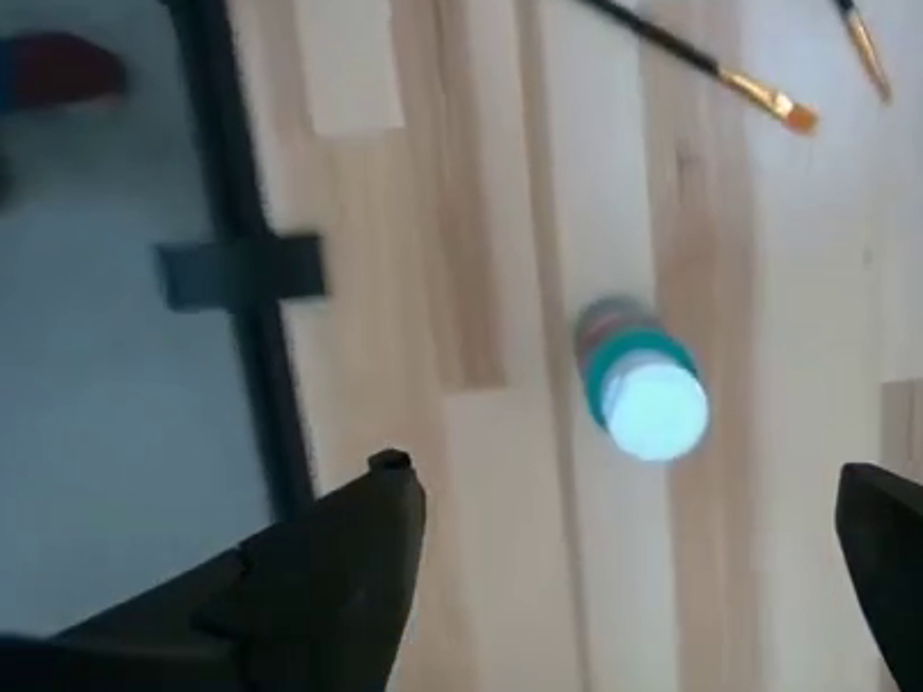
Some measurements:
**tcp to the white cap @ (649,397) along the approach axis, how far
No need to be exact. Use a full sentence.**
In the gripper's forward direction, the gap from the tips to the white cap @ (649,397) measures 8 centimetres.

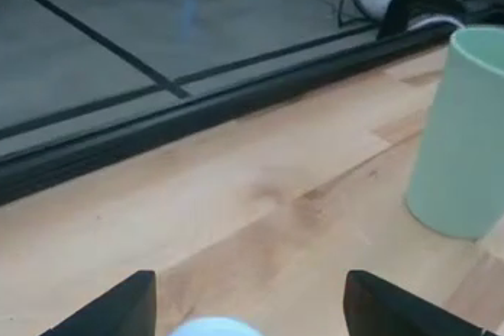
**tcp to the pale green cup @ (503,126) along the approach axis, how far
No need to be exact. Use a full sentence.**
In the gripper's forward direction, the gap from the tips to the pale green cup @ (503,126) measures 14 centimetres.

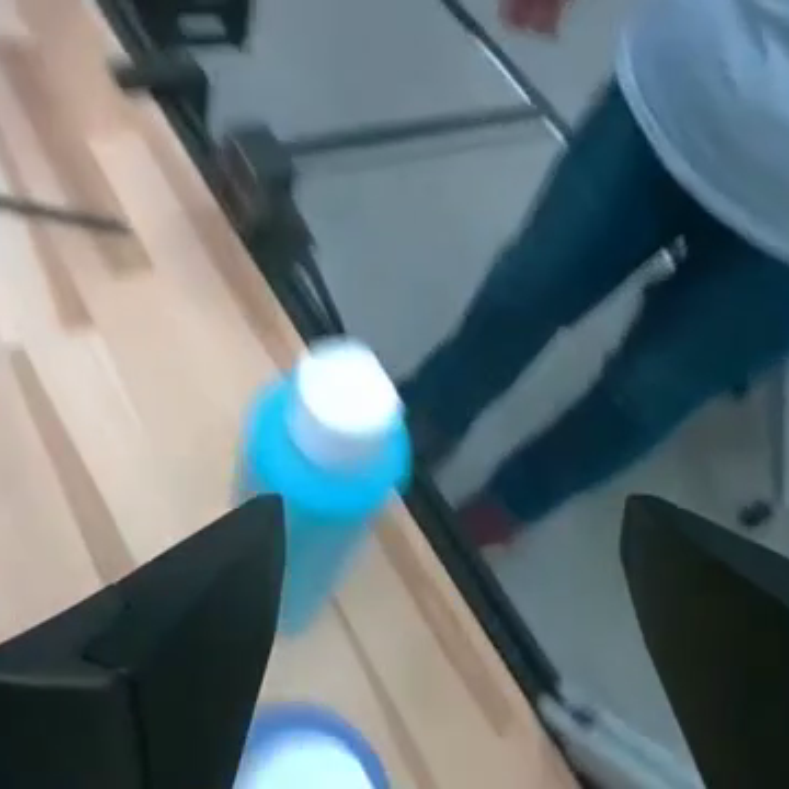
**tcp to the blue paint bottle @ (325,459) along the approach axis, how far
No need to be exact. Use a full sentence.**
In the gripper's forward direction, the gap from the tips to the blue paint bottle @ (325,459) measures 8 centimetres.

